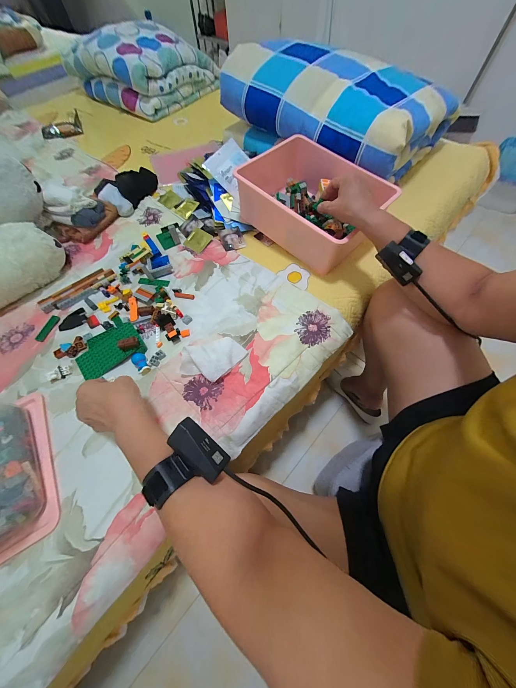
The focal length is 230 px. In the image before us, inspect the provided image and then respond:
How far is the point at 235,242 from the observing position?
592mm

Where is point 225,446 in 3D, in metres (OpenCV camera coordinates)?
(-0.052, 0.165, 0.370)

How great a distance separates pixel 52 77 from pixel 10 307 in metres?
1.623

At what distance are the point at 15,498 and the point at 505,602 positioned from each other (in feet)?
1.662

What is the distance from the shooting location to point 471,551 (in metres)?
0.157

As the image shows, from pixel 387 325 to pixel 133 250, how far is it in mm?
615

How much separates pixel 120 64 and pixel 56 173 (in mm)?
479

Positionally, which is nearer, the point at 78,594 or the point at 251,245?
the point at 78,594

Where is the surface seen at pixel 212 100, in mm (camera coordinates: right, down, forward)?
(-199, -1070, 1010)

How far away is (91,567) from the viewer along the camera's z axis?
0.306 m

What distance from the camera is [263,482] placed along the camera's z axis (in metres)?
0.348

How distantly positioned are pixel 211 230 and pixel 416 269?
482 millimetres

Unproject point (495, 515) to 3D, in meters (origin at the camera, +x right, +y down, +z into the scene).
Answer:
(0.168, 0.121, 0.163)

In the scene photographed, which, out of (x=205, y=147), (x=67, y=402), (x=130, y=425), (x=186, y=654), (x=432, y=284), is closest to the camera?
(x=130, y=425)

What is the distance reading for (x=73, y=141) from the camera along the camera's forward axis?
89.1cm

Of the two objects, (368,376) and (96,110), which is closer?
(368,376)

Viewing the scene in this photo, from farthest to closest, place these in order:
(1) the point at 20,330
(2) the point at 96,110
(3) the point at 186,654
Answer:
1. (2) the point at 96,110
2. (3) the point at 186,654
3. (1) the point at 20,330

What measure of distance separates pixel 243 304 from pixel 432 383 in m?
0.388

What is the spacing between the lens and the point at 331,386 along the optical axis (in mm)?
857

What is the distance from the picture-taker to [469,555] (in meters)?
0.157

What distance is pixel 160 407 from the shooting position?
1.323 feet

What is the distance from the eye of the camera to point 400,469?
0.350 m

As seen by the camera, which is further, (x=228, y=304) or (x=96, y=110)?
(x=96, y=110)
